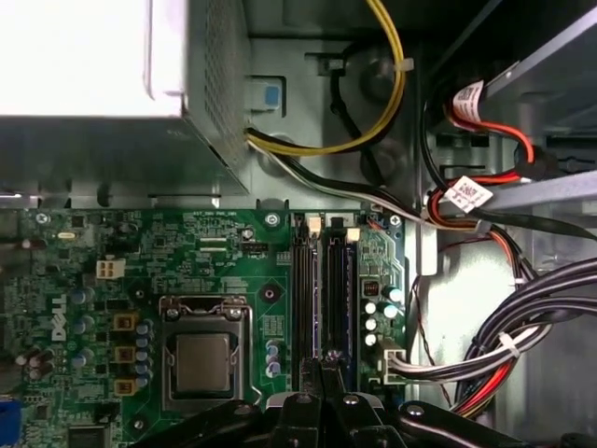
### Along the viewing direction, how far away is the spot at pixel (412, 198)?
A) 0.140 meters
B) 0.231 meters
B

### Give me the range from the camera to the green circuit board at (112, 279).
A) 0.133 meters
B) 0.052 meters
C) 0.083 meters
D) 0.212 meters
D

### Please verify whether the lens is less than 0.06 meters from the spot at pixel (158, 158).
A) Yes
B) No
B

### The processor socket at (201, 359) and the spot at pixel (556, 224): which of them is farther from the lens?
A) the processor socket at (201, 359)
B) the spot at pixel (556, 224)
A

